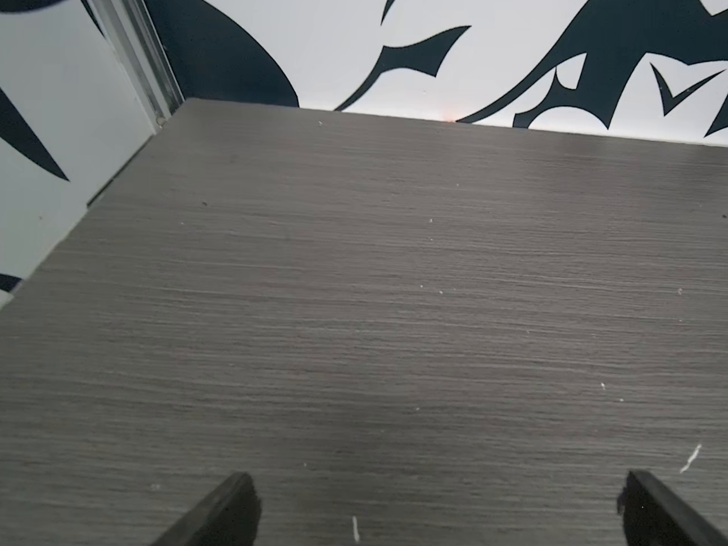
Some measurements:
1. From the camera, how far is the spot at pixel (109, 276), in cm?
Roughly 30.7 cm
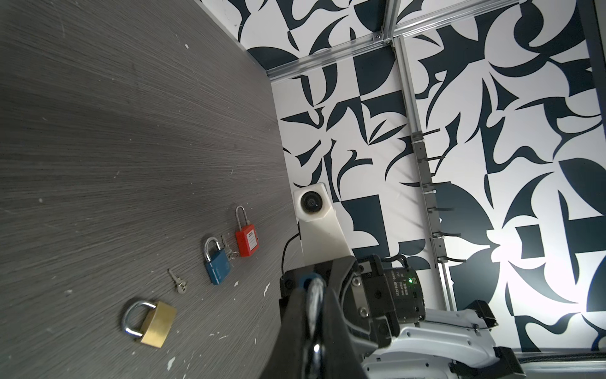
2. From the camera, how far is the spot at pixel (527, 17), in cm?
Roughly 62.1 cm
